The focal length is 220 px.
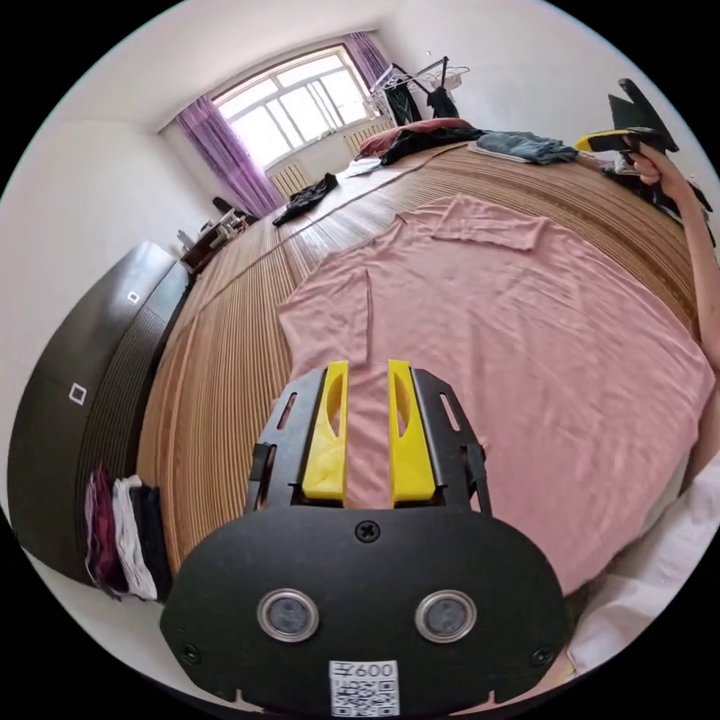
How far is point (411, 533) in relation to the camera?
45 mm

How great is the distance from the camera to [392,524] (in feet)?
0.155

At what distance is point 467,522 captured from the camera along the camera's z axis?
0.045 metres

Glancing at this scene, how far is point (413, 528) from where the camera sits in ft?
0.151
